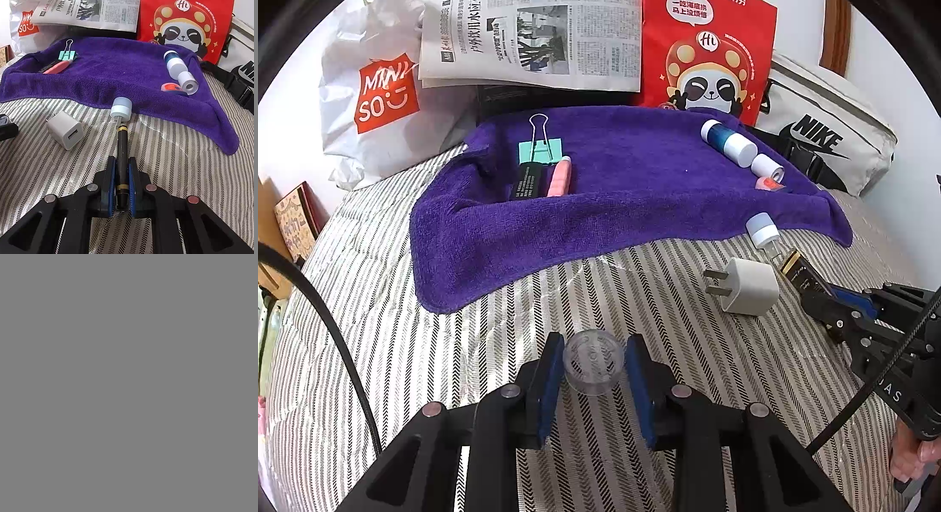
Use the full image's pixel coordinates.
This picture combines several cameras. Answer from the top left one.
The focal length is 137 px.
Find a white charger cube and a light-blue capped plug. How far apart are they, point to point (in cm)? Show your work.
White charger cube: pixel (65, 130), depth ≈ 12.0 cm
Light-blue capped plug: pixel (121, 107), depth ≈ 14.7 cm
Offset across the image ≈ 5.7 cm
Depth offset = 14.7 − 12.0 = 2.7 cm
Total distance = √(offset across the image² + depth offset²) = √(5.7² + 2.7²) = 6.3 cm
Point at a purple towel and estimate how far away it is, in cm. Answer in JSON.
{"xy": [118, 73], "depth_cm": 22.5}
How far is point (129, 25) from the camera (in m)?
0.27
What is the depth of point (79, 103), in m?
0.18
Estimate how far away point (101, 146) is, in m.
0.14
